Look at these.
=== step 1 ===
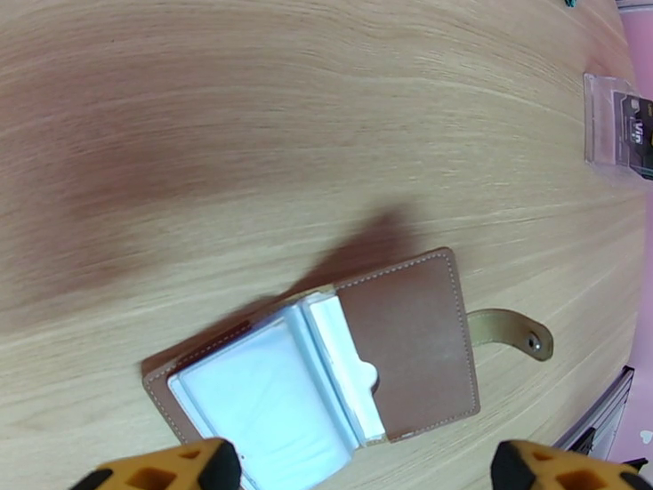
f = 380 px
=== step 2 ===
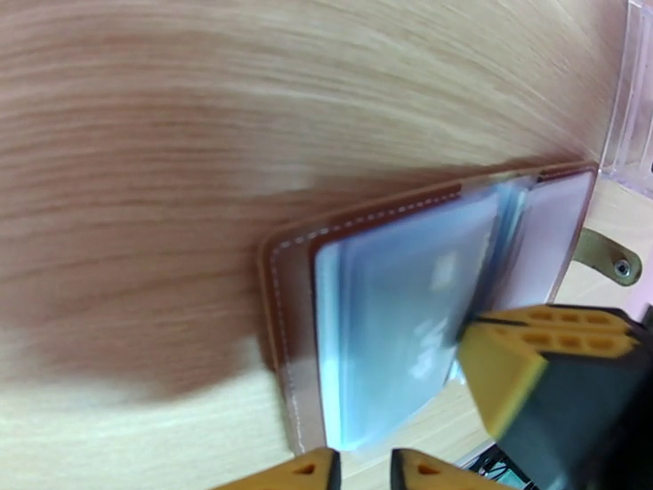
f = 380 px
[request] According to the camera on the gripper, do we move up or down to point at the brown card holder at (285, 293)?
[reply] up
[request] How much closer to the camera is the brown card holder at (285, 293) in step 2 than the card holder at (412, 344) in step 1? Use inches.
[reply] 4 inches
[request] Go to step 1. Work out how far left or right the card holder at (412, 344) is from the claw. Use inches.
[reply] right: 1 inch
